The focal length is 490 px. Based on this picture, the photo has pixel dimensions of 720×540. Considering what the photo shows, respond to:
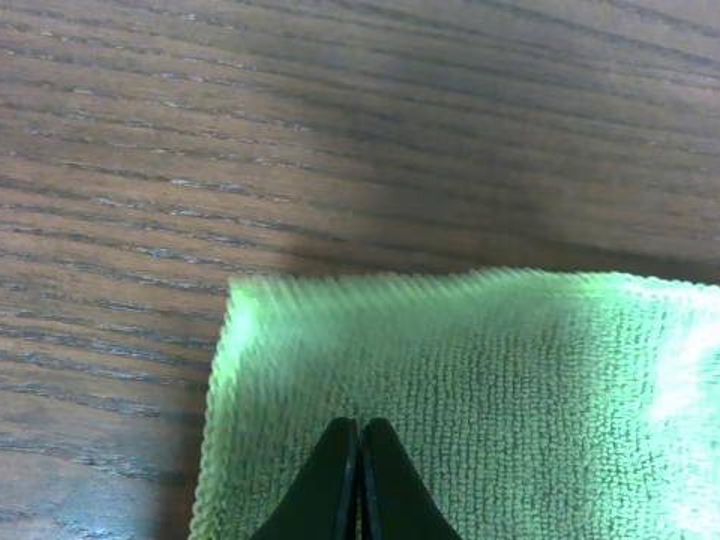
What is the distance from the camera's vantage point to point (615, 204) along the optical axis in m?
0.121

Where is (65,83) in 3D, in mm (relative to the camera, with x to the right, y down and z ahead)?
(-67, -43, 110)

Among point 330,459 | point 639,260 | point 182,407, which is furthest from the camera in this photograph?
point 639,260

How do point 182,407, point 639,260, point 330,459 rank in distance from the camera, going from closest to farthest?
point 330,459 → point 182,407 → point 639,260

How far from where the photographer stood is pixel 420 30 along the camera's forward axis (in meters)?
0.126

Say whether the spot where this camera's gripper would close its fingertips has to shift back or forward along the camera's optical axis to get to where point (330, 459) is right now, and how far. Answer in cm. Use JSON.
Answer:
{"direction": "back", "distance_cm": 2.1}

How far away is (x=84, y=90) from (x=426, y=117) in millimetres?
80

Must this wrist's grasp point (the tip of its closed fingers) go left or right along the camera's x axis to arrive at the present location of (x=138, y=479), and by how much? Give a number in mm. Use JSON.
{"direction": "left", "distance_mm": 41}

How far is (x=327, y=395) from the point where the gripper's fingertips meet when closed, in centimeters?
1.1

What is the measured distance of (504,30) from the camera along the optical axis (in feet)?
0.426

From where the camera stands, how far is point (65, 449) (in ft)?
0.302

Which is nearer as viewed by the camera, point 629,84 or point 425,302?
point 425,302

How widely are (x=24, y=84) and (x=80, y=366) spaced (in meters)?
0.066

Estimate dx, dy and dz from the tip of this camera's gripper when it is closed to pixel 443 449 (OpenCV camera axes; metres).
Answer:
(0.019, 0.003, 0.004)

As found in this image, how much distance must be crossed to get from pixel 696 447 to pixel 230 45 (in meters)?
0.140

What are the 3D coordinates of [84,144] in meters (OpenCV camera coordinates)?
(-0.061, -0.028, 0.107)

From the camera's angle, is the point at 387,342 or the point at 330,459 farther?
the point at 387,342

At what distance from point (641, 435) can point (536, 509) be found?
1.09 inches

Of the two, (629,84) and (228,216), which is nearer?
(228,216)

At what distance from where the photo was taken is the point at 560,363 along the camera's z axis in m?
0.104

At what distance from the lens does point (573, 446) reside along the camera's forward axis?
0.101m

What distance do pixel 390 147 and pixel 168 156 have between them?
2.01 inches

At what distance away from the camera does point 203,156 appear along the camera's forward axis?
0.361 ft

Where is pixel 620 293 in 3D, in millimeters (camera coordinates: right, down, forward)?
(58, 5, 108)

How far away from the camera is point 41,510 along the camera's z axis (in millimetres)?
89

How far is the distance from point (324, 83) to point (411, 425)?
8.2cm

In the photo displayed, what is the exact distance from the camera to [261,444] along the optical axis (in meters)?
0.095
